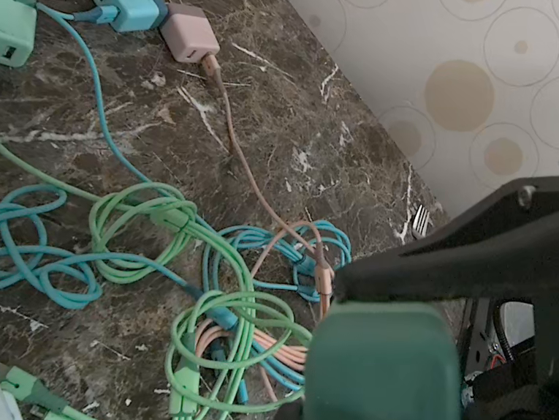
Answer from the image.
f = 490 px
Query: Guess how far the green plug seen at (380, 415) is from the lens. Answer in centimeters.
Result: ~8.1 cm
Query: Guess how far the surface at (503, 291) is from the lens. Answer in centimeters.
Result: ~10.0 cm
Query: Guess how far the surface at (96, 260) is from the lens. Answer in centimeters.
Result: ~32.6 cm
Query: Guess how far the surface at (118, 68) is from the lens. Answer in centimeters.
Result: ~42.3 cm
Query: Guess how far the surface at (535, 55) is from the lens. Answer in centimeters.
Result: ~60.9 cm
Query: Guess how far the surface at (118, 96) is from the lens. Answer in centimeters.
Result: ~41.0 cm
